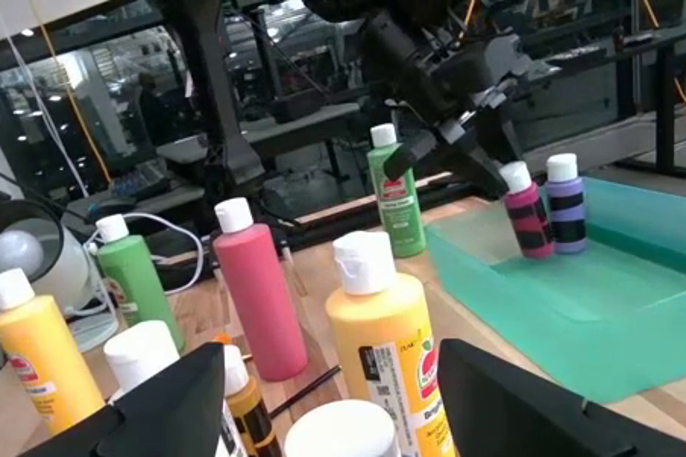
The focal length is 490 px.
**The white cap at <342, 453> is the target. How far do I shift sideways and vertically to align?
[1] right by 0.1 centimeters; up by 2.7 centimeters [2] right by 0.1 centimeters; down by 2.7 centimeters**
[2]

